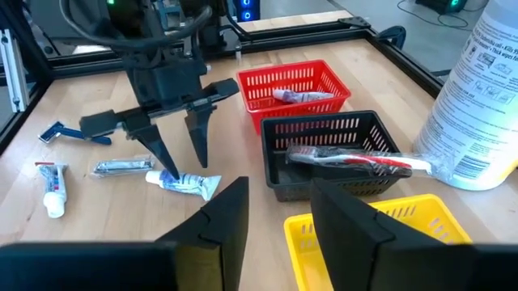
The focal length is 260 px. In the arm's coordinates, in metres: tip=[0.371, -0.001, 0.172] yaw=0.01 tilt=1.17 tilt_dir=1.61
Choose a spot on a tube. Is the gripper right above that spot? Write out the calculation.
Tube: at (185, 183)
Spot straight below the gripper: below the picture
Error right in the picture ~ -0.110 m
Error up in the picture ~ 0.131 m
Picture right, in the arm's axes = (cos(yaw), sin(yaw)) = (cos(0.01), sin(0.01)) = (1.000, 0.010)
Picture up, in the arm's axes = (-sin(yaw), cos(yaw)) = (-0.010, 1.000)
Move = error right * picture right + error up * picture up = -0.110 * (1.000, 0.010) + 0.131 * (-0.010, 1.000) = (-0.111, 0.130) m
Target = tip + move = (0.371, -0.001) + (-0.111, 0.130) = (0.260, 0.129) m
Distance to move = sqrt((-0.111)**2 + 0.130**2) = 0.171 m
Lined up (within 0.02 m)? 0.171 >= 0.02, so no
